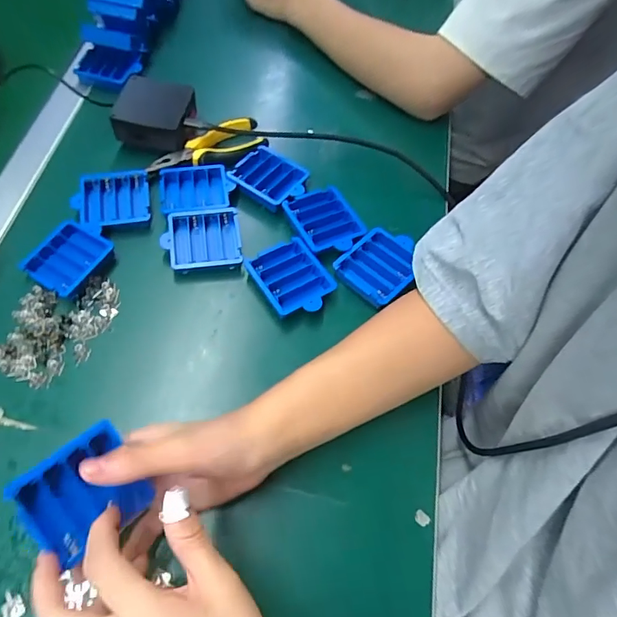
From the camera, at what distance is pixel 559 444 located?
0.274 metres

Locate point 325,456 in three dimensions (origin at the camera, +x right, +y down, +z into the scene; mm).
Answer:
(11, 122, 360)

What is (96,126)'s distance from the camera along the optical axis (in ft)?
1.632

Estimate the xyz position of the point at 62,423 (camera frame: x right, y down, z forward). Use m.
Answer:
(-0.208, 0.097, 0.338)

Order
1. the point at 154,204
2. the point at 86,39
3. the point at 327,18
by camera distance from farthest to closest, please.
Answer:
the point at 327,18
the point at 86,39
the point at 154,204

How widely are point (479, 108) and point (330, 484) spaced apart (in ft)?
1.959

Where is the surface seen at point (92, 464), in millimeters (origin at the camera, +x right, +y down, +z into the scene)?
(-129, 93, 240)

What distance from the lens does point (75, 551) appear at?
252 millimetres

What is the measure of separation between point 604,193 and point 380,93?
0.394 m

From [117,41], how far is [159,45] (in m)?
0.068

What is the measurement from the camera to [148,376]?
375mm

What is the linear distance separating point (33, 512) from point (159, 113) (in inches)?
16.11

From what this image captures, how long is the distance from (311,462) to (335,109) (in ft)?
1.368

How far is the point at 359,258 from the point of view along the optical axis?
44.5 centimetres

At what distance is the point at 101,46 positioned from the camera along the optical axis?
53.5cm

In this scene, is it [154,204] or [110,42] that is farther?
[110,42]

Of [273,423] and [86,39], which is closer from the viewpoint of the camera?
[273,423]

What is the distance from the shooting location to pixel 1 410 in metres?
0.339

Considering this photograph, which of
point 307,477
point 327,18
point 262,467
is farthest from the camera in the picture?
point 327,18

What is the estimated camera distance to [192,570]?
22.7 centimetres

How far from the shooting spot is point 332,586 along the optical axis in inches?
12.71

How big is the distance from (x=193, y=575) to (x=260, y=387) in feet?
0.605

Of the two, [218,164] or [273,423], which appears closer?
[273,423]
